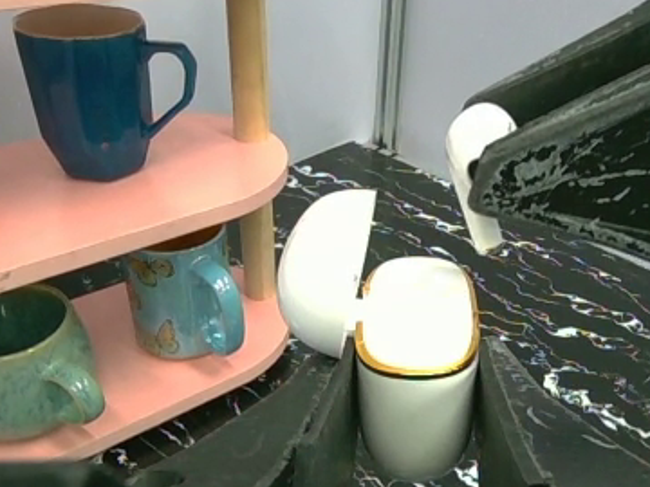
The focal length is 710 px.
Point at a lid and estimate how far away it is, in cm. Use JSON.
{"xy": [322, 258], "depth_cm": 12.2}
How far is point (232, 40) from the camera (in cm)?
55.2
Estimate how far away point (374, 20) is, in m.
1.01
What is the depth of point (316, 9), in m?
0.91
